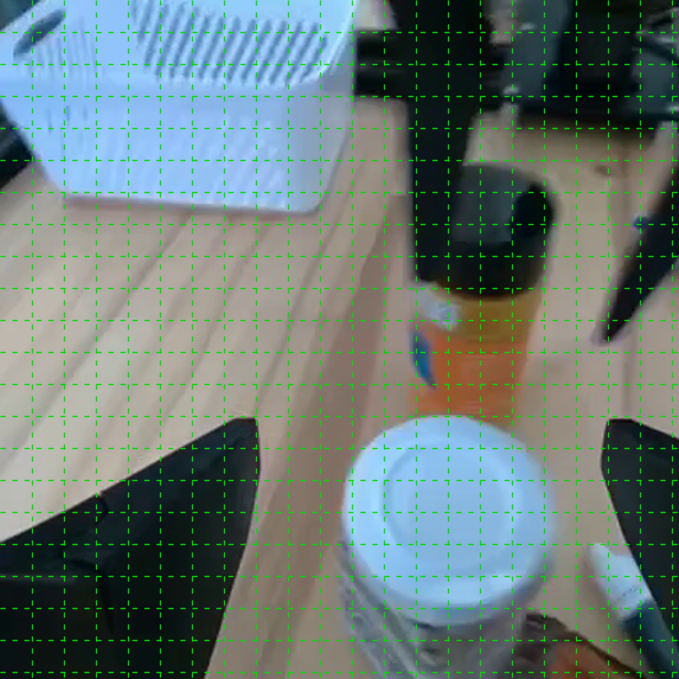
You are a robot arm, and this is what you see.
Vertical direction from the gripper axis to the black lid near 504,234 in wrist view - Up.
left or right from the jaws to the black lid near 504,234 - Right.
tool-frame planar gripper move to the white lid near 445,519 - Right: 0.4 centimeters; down: 2.3 centimeters.
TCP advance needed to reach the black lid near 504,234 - 8.7 centimeters.
